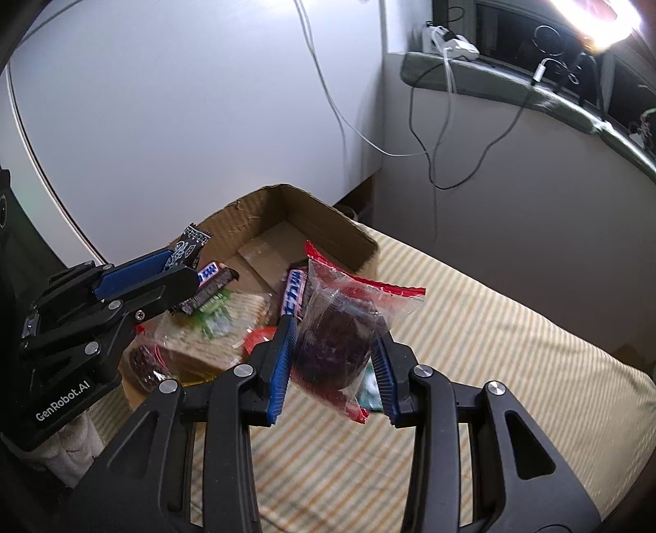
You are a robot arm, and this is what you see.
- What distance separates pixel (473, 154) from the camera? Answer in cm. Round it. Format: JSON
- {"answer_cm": 44}
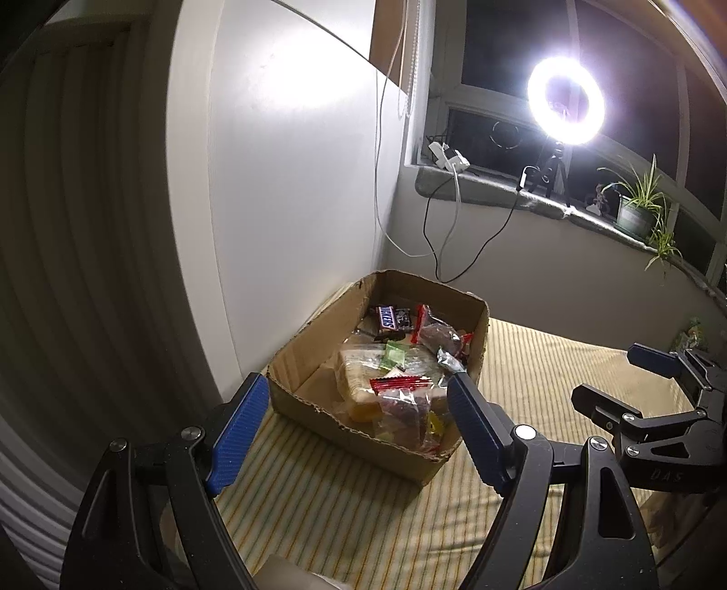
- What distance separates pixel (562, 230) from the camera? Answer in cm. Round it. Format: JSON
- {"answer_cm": 58}
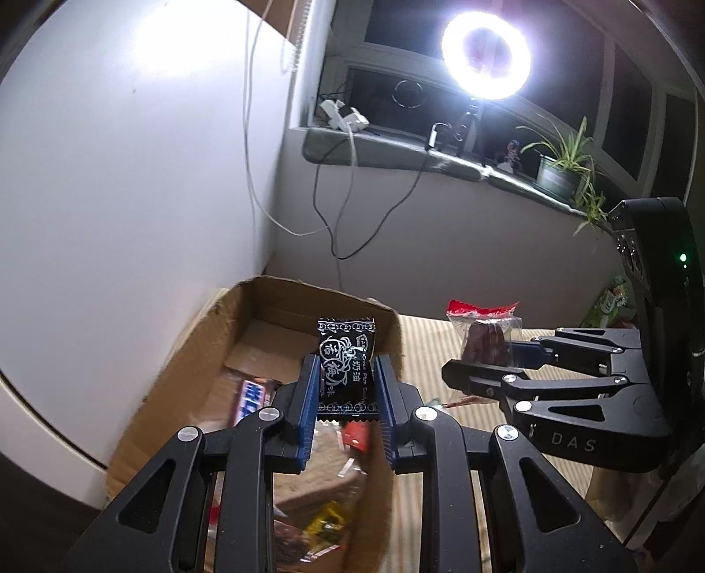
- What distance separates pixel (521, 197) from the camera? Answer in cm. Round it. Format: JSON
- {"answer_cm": 56}
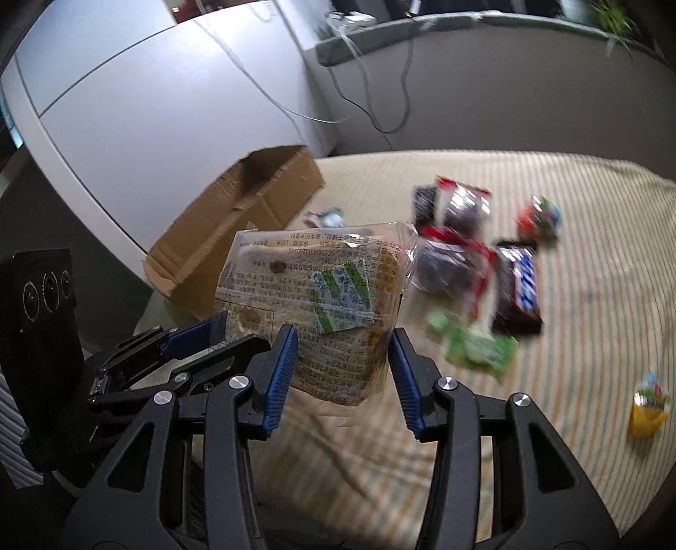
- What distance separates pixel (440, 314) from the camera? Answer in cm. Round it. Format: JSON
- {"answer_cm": 18}
